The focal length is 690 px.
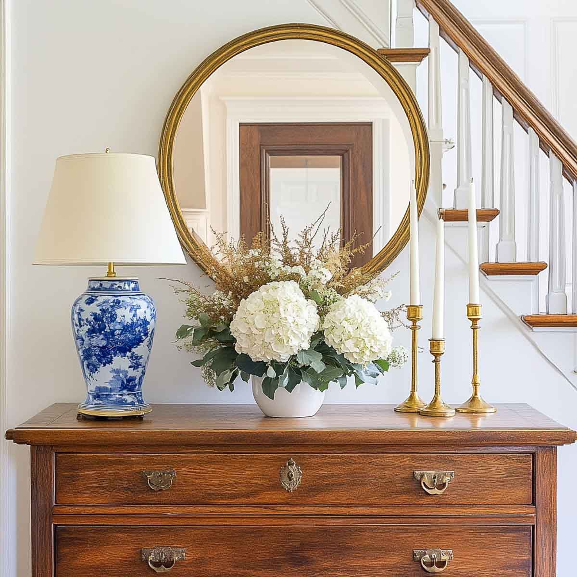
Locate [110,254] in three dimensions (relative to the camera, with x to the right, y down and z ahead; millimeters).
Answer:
(-392, -76, 1517)

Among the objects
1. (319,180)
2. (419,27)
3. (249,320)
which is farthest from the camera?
(419,27)

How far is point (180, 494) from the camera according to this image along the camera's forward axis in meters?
1.55

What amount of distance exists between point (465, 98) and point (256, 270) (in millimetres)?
876

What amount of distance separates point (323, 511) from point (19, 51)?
154 centimetres

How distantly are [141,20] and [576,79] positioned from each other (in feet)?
6.17

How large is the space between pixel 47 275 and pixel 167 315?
0.37m

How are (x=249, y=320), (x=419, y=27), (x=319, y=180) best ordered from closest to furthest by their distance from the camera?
(x=249, y=320) < (x=319, y=180) < (x=419, y=27)

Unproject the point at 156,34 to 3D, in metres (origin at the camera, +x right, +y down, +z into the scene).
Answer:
(-0.39, -0.74, 2.01)

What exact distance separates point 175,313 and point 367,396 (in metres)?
0.61

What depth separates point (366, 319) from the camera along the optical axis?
156 centimetres

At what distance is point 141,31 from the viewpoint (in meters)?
2.01

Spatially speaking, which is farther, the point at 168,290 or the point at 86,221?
the point at 168,290

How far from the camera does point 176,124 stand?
1.96 metres

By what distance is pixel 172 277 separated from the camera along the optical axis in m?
2.01

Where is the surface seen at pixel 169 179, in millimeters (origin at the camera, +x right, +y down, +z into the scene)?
(-338, -312, 1964)

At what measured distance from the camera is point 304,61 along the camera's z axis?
1.98 metres

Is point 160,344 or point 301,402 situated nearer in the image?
point 301,402

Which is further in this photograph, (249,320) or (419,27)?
(419,27)

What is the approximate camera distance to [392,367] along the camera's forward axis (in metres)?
1.99

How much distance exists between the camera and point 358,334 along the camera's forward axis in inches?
60.9

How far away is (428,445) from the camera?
155 centimetres

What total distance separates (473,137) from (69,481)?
218cm
